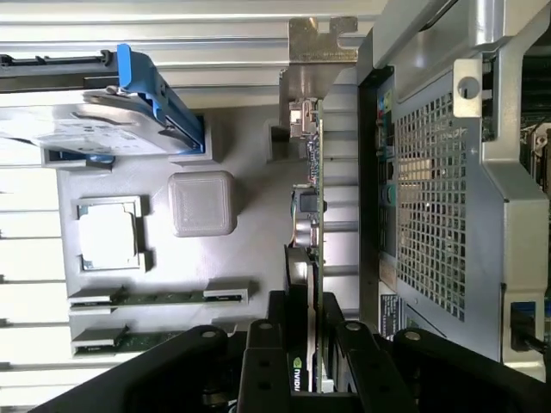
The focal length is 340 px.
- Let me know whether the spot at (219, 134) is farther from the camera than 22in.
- No.
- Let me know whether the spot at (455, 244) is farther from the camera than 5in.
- Yes.
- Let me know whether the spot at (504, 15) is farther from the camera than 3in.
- Yes.
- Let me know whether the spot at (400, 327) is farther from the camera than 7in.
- Yes.
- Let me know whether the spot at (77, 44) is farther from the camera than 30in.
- No.
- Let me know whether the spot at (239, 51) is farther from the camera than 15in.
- No.
